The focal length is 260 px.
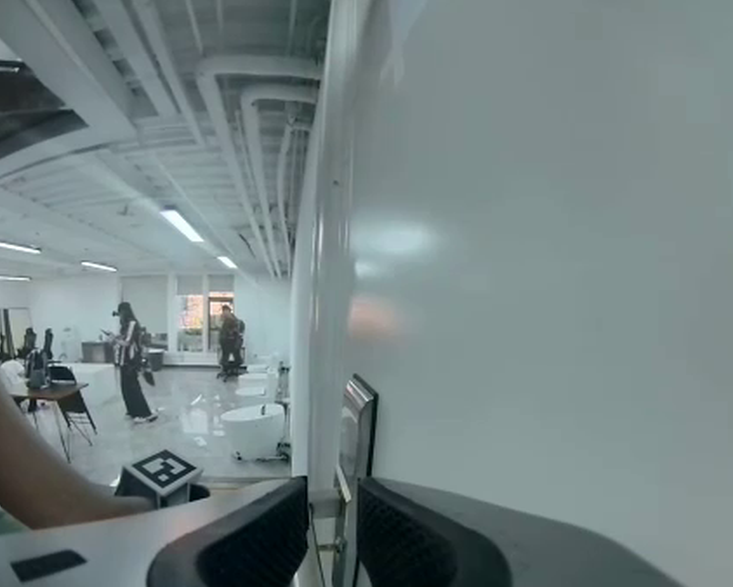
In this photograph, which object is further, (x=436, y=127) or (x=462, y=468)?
(x=436, y=127)

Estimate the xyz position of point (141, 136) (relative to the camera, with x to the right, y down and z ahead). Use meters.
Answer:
(-1.381, -1.117, 1.288)

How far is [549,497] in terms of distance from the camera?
54mm

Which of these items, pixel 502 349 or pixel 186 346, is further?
pixel 186 346

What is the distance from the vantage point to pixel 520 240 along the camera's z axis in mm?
84

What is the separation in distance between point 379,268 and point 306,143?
1.694 meters

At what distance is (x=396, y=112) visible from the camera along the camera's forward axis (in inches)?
7.62

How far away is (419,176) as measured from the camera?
0.157 meters

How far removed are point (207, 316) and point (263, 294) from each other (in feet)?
3.257

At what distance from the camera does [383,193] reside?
0.218 metres

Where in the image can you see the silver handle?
[310,579]

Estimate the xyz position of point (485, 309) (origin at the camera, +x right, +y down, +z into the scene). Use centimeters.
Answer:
(4.5, 0.5, 9.8)

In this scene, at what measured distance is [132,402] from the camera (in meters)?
2.467

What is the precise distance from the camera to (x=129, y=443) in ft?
6.176

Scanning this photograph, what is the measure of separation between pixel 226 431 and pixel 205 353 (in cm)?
207.8

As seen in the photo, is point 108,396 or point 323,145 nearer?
point 323,145

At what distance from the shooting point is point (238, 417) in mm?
2234

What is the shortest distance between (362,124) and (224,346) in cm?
441.3
